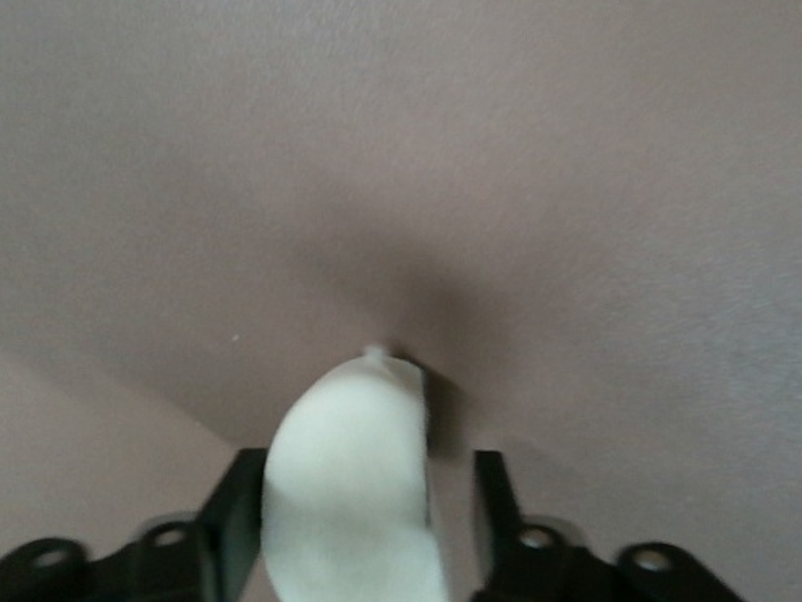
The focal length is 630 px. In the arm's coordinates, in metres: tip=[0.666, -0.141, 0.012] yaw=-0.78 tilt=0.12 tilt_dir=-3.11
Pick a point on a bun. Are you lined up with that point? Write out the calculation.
Bun: pixel (356, 513)
Where the gripper would land: (368, 506)
Offset right in the picture ~ 0.002 m
Offset up in the picture ~ 0.015 m
Picture right, in the arm's axes = (cos(yaw), sin(yaw)) = (cos(-0.78), sin(-0.78)) = (0.711, -0.703)
Picture up, in the arm's axes = (-sin(yaw), cos(yaw)) = (0.703, 0.711)
Move = offset right * picture right + offset up * picture up = 0.002 * (0.711, -0.703) + 0.015 * (0.703, 0.711) = (0.012, 0.009) m
Target = tip + move = (0.666, -0.141) + (0.012, 0.009) = (0.678, -0.132) m
Length of the move = sqrt(0.012**2 + 0.009**2) = 0.015 m
Lined up (within 0.02 m)? 0.015 < 0.02, so yes
